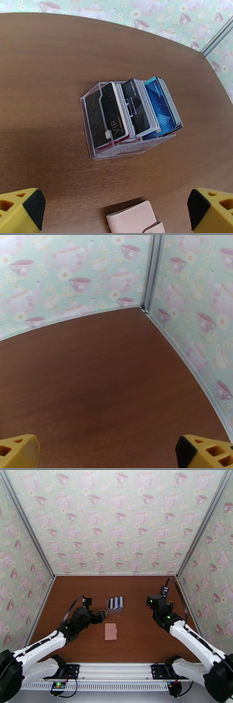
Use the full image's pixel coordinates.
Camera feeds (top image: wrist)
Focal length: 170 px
Looking at this frame, how far are the fingertips from the card holder located at <132, 219>? Use millimeters. Answer in JSON.
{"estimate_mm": 146}
Before grasping the credit cards located at <136, 108>, should you move the gripper right? Answer in JSON.
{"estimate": true}
How much further along its pointing direction must the tool tip go to reach the level of the credit cards located at <136, 108>? Use millimeters. Answer in JSON.
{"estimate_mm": 160}
